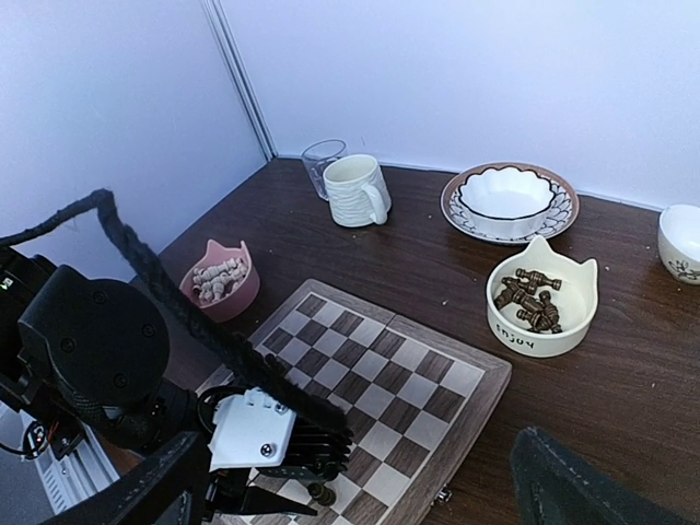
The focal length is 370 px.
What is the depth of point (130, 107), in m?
0.630
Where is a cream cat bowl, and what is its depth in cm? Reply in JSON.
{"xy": [576, 298], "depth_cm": 37.5}
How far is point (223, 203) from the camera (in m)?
0.797
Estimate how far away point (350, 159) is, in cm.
60.8
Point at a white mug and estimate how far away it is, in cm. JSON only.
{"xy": [356, 186], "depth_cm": 54.9}
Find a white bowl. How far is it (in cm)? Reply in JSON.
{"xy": [506, 199], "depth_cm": 52.9}
